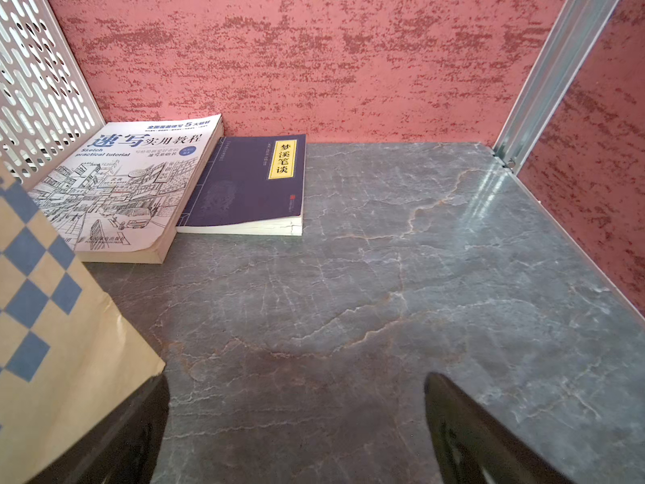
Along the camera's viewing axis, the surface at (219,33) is 33.3 cm out.
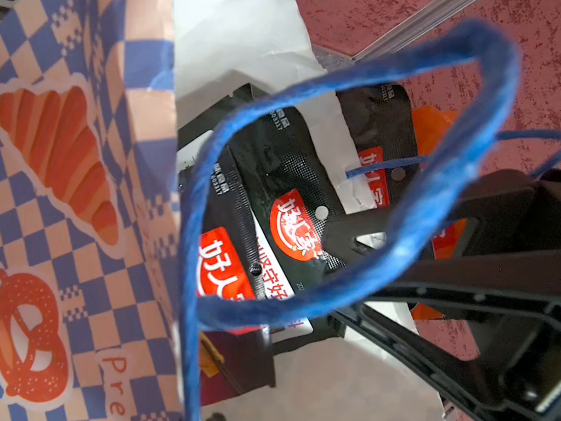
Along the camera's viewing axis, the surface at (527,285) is 11.7 cm out.
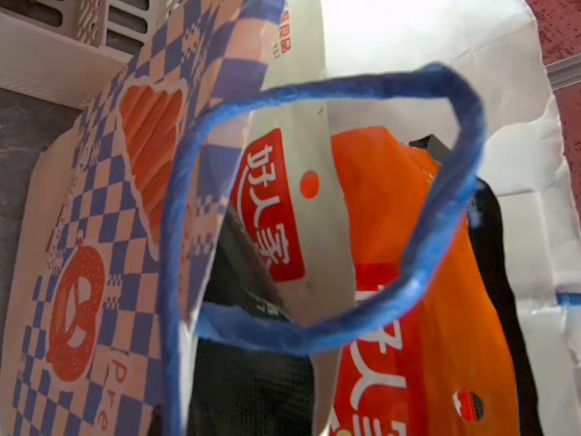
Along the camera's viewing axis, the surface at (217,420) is 10.1 cm out.
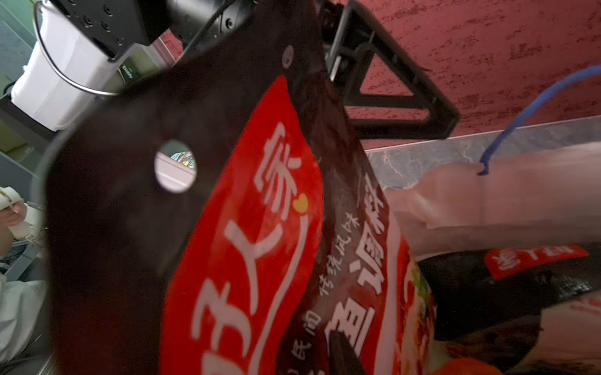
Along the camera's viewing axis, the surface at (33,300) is 75.7 cm out.
